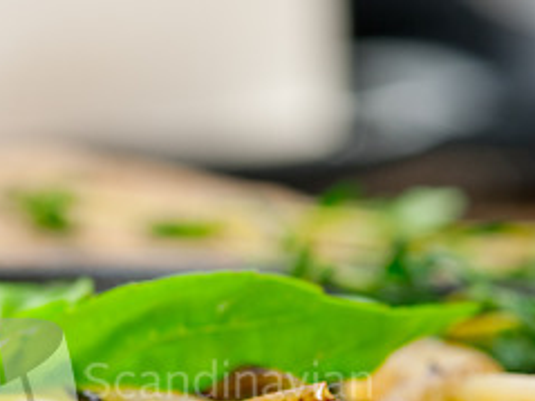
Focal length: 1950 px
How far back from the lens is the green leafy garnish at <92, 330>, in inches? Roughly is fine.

around 11 in

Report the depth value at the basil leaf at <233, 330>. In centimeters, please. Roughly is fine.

around 28 cm

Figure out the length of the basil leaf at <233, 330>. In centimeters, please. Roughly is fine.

around 6 cm

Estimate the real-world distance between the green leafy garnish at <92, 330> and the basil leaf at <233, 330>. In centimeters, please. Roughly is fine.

around 2 cm

